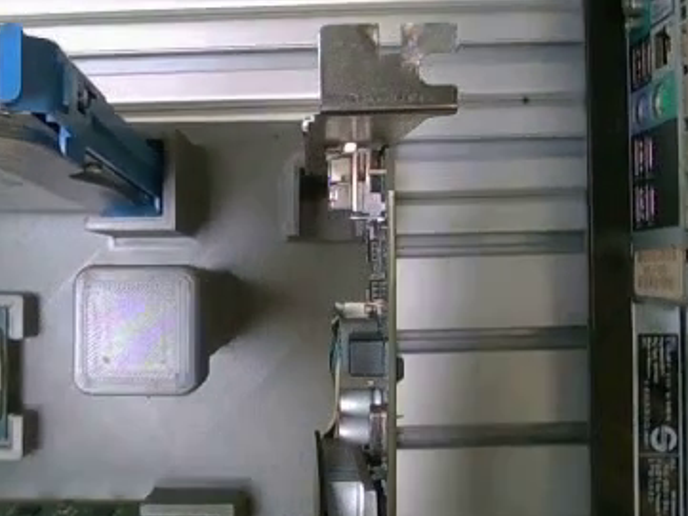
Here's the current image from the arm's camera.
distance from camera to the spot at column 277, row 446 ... 305 mm.
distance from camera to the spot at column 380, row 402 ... 132 mm.
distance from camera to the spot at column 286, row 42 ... 315 mm.
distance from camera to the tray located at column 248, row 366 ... 305 mm.
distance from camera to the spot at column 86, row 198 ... 261 mm.
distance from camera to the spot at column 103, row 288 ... 164 mm.
